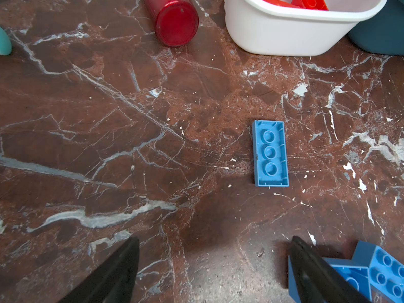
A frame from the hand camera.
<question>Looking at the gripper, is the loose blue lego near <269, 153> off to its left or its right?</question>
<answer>right</answer>
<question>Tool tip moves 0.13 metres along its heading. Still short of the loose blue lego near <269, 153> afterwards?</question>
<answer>no</answer>
